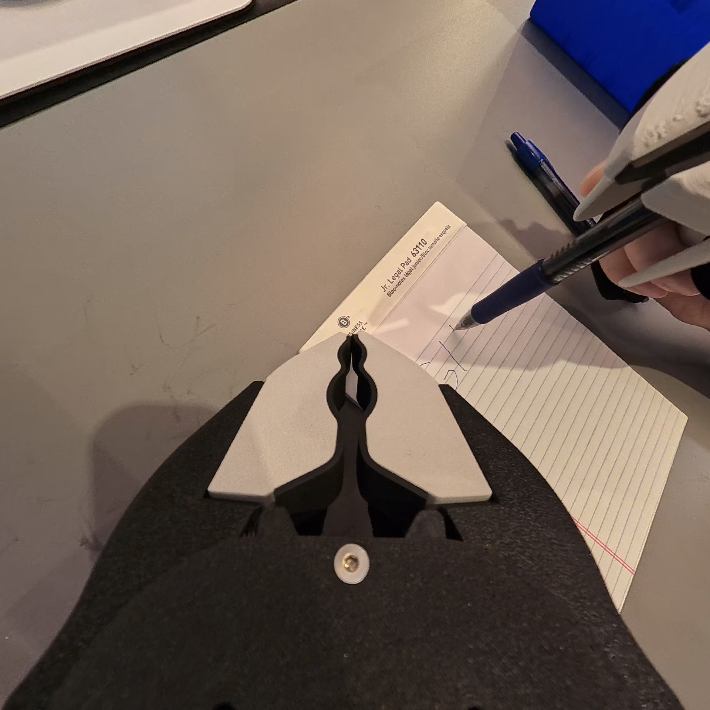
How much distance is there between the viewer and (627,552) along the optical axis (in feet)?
0.52

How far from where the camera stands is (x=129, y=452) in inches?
4.84

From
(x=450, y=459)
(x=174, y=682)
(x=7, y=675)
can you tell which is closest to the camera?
(x=174, y=682)

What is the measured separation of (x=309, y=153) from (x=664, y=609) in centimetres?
31.4

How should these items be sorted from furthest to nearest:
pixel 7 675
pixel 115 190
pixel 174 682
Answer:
1. pixel 115 190
2. pixel 7 675
3. pixel 174 682

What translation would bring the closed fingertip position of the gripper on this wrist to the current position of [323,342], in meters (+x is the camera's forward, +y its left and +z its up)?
(-0.027, 0.012, -0.003)

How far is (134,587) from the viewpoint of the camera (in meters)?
0.05

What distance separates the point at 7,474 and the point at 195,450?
10.4cm

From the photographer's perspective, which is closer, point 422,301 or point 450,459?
point 450,459

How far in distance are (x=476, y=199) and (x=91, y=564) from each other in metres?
0.27

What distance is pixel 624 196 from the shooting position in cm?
10.6

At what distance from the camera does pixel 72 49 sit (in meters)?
0.15

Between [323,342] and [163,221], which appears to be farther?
[163,221]

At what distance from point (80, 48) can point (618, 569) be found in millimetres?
389

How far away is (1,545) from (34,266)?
0.365 feet

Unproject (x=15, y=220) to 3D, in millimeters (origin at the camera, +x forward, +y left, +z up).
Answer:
(134, 153, 60)

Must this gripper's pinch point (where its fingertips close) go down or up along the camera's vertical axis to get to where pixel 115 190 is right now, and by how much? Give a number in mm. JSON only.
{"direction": "up", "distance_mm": 73}

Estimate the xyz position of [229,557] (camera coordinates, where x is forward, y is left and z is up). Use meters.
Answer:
(0.050, 0.021, -0.034)

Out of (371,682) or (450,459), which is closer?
(371,682)

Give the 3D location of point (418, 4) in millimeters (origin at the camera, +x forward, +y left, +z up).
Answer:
(226, -48, 265)

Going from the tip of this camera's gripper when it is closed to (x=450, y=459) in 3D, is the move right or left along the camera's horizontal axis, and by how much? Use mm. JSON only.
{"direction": "right", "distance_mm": 24}

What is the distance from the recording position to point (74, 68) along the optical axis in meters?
0.15

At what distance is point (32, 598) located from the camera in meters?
0.11

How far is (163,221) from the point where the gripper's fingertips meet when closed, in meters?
0.11

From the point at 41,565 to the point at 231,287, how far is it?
12.9 centimetres

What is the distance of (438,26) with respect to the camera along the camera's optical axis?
224 millimetres

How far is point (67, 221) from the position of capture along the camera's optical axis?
0.455 ft
